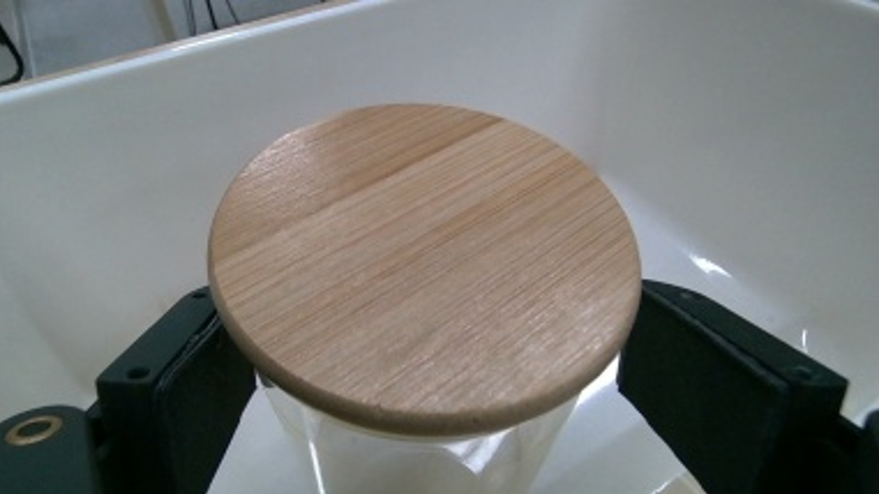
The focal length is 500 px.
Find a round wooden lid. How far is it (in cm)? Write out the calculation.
Position in the image: (423, 262)
Edge pixels: (211, 270), (637, 270)
Size in the image = 637 − 211 = 426 px
Real size ≈ 6.1 cm
Depth = focal length × real size / size in the image = 500 × 6.1 / 426 = 7.2 cm
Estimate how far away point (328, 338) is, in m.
0.066
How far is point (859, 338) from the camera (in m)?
0.157
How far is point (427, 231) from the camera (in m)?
0.078
